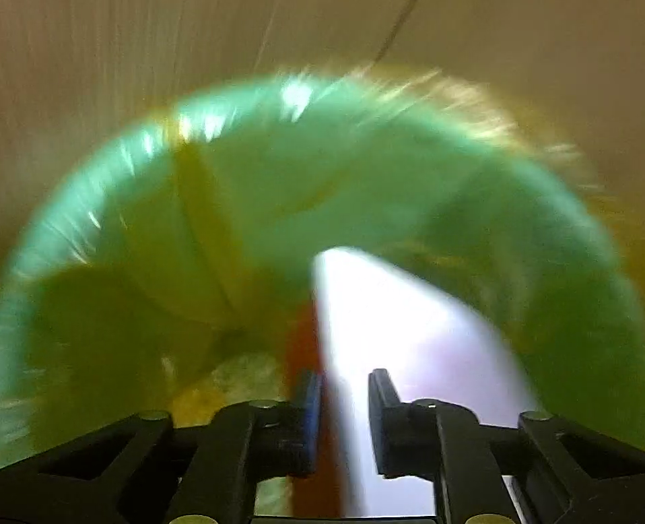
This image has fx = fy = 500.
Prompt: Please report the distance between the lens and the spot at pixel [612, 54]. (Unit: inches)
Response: I'd estimate 6.9 inches.

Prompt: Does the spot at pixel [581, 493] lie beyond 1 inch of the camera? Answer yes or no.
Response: yes

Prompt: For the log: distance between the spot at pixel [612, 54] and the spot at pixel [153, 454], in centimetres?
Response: approx 21.8 centimetres

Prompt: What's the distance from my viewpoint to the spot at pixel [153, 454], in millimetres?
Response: 78 millimetres from the camera.

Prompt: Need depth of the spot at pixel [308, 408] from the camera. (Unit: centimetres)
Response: I'd say 10.6 centimetres.

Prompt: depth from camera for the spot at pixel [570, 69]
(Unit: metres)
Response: The depth is 0.191 metres.

